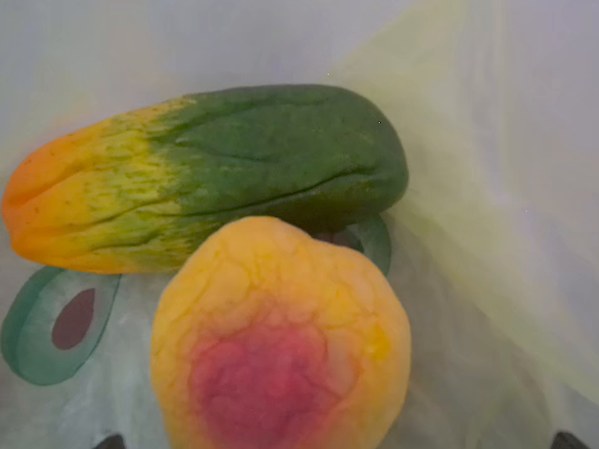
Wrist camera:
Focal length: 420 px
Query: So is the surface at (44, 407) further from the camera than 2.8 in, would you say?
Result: Yes.
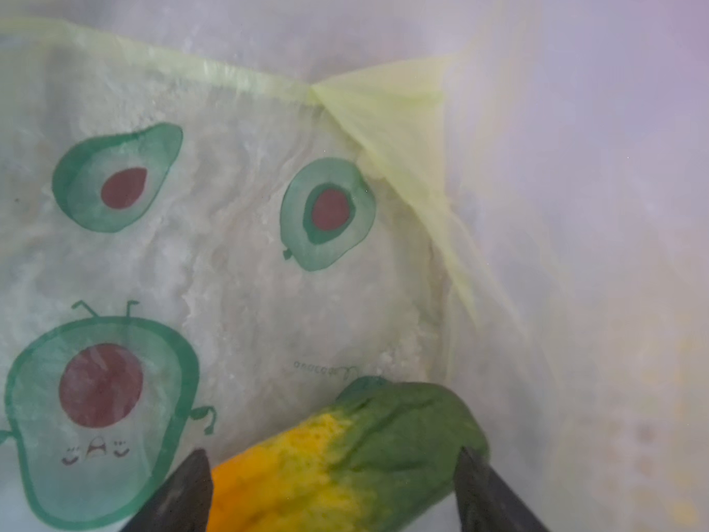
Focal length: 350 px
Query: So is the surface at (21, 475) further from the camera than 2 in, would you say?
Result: Yes.
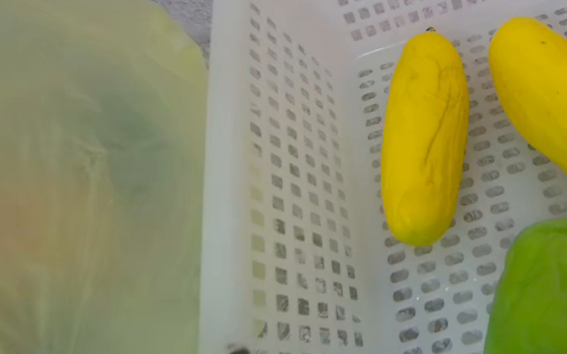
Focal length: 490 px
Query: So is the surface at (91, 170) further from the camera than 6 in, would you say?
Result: Yes.
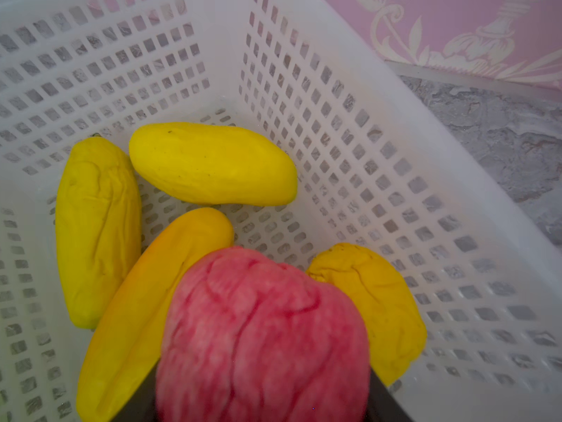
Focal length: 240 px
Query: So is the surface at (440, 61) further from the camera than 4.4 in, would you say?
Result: Yes.
